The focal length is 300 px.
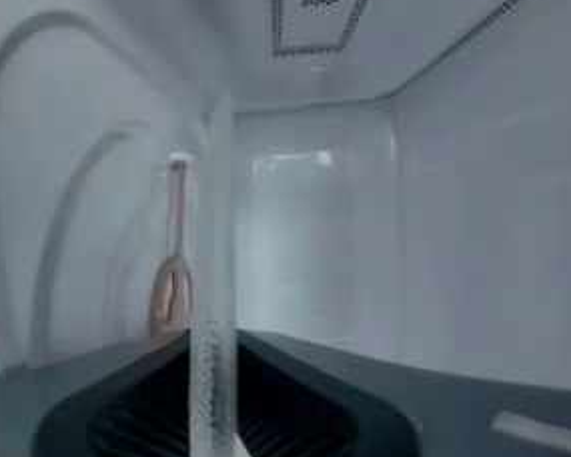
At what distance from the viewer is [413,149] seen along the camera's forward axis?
0.249 metres

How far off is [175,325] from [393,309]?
21.5cm

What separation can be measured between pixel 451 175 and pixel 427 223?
5.1cm

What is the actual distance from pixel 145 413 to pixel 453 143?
22.4cm

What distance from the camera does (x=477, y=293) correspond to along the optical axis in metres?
0.191

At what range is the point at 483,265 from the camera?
0.183 meters

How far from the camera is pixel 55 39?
0.057 m

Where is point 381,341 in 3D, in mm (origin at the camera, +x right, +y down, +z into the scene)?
(96, 111, 296)

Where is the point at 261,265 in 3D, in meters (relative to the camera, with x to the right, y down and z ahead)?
(-0.023, 0.036, 0.293)

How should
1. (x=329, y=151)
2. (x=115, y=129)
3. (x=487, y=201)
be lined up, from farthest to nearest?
(x=329, y=151), (x=487, y=201), (x=115, y=129)

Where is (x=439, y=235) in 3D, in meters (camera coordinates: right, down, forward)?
(0.120, 0.007, 0.232)

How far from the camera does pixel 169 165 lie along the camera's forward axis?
164mm

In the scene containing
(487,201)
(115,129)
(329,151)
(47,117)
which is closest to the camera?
(47,117)

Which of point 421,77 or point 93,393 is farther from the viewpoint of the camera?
point 421,77

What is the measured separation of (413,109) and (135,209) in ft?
0.730

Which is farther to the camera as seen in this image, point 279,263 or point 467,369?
point 279,263

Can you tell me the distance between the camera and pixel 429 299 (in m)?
0.249

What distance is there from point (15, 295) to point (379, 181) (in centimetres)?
28.1

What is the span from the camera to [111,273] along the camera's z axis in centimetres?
10.2

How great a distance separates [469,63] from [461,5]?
0.146ft

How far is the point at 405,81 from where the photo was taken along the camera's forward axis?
0.220 metres

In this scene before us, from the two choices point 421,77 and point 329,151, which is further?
point 329,151

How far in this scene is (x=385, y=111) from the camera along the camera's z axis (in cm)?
26.4
